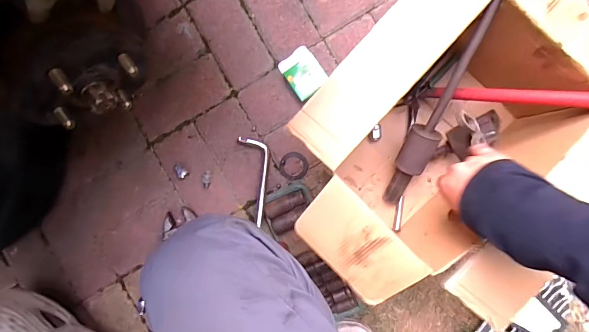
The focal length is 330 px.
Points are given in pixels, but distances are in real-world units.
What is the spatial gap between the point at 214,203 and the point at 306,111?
0.304 meters

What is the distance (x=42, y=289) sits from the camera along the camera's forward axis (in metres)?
0.673

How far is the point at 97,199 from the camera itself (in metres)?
0.658

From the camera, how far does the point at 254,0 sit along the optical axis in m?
0.637

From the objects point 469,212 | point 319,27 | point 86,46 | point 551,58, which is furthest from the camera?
point 319,27

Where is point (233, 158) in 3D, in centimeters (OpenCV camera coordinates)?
(-12.0, -1.5, 64.7)

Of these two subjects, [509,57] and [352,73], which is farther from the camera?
[509,57]

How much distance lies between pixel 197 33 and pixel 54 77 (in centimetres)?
36.3

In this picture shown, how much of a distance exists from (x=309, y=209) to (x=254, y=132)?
0.258 metres

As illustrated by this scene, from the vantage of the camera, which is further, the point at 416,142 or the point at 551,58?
the point at 416,142

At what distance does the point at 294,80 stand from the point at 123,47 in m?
0.319

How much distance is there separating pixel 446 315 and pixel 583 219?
0.422 meters

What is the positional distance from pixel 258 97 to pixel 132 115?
258 mm

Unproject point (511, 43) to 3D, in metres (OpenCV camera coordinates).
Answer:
(0.310, -0.174, 0.468)

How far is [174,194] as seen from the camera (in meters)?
0.658

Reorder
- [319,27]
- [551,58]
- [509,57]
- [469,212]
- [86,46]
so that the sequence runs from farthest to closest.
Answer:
[319,27]
[509,57]
[551,58]
[469,212]
[86,46]

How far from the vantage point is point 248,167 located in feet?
2.115

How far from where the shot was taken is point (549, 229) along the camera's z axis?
0.986 ft

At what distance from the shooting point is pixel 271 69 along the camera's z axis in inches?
25.11

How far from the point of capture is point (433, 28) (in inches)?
16.83

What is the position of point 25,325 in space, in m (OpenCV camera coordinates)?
(-0.457, 0.270, 0.557)

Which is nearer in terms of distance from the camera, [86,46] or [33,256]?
[86,46]

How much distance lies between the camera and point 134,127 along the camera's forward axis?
0.662 metres
